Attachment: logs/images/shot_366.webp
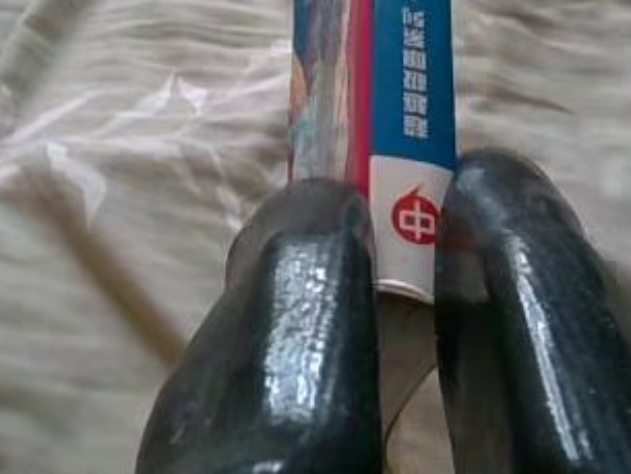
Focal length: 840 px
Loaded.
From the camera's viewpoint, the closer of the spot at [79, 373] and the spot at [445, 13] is the spot at [445, 13].
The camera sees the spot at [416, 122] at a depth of 10.5 centimeters.
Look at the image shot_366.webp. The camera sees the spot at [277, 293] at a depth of 6.8 centimeters.
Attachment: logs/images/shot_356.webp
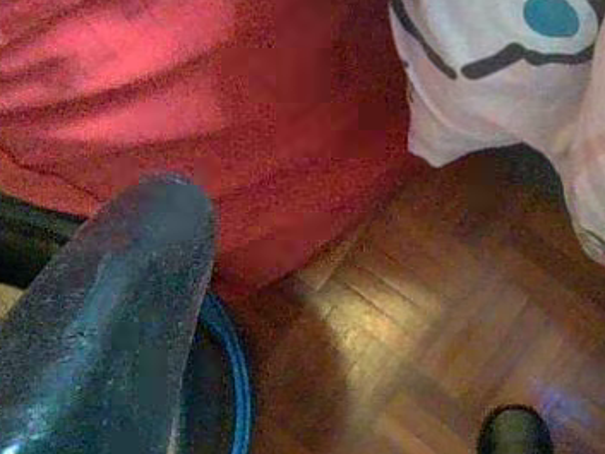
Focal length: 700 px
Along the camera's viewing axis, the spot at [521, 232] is 67.1 centimeters out.
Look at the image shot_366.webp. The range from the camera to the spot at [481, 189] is 8.7 centimeters.
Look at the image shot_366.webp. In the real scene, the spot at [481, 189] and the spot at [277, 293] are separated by 2.9 centimeters, point to point.
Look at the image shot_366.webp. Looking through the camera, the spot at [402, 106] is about 10.6 centimeters away.
